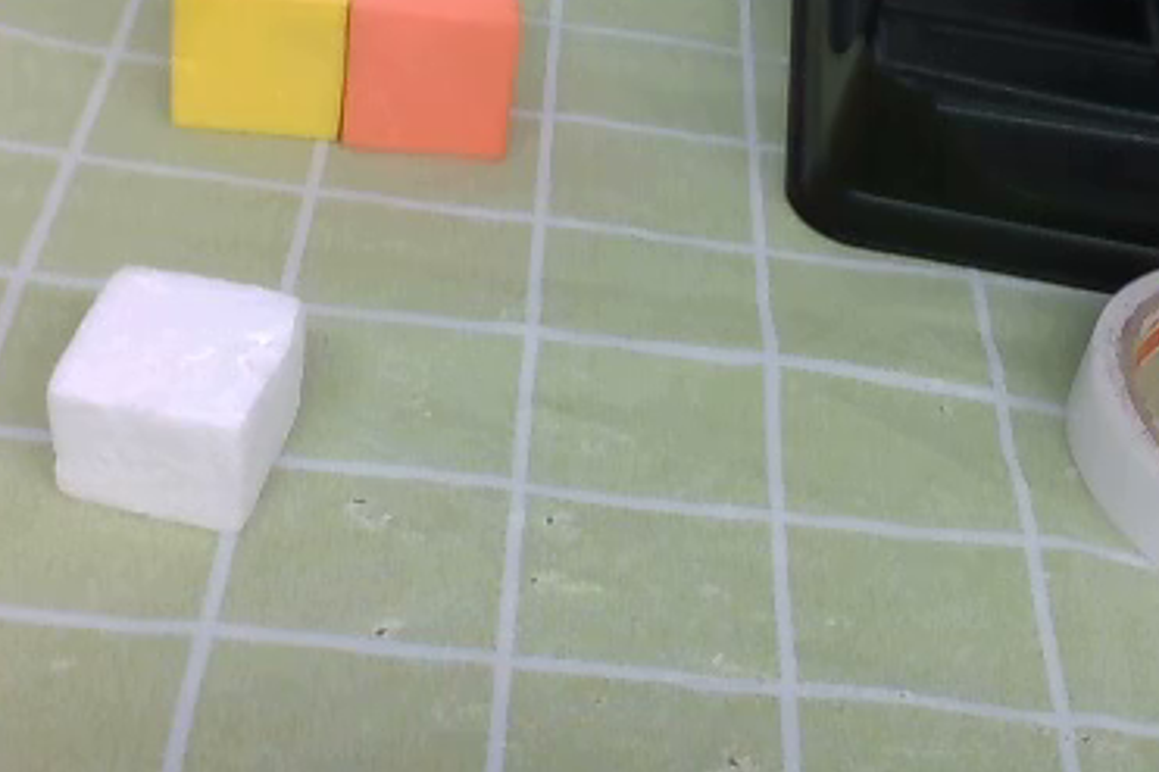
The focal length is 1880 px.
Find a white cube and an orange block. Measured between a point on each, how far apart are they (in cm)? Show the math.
White cube: pixel (176, 389), depth ≈ 32.8 cm
Orange block: pixel (432, 48), depth ≈ 42.0 cm
Difference in the image plane ≈ 8.1 cm
Depth difference = 42.0 - 32.8 = 9.2 cm
Distance = √(difference in the image plane² + depth difference²) = √(8.1² + 9.2²) = 12.3 cm
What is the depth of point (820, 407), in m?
0.40
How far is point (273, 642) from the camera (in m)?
0.32
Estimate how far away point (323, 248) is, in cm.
40.5
